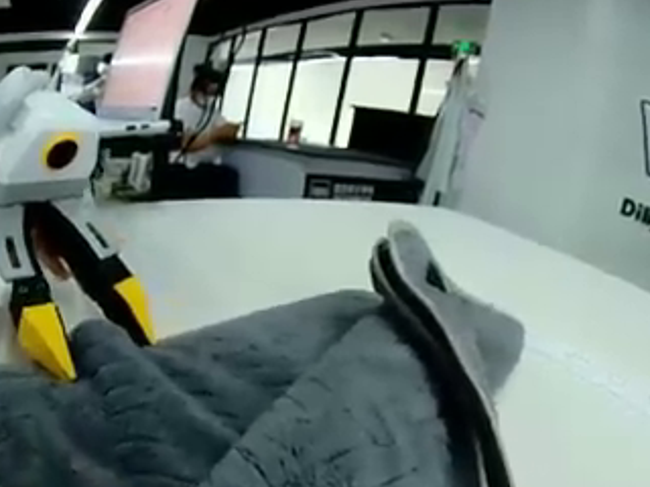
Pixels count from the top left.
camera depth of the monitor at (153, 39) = 62.7 centimetres
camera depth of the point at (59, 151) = 22.9 centimetres
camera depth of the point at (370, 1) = 408.3 centimetres
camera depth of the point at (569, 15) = 210.2 centimetres
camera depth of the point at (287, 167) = 235.1 centimetres
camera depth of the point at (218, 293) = 35.6 centimetres
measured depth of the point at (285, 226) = 61.4 centimetres
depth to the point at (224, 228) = 56.7 centimetres
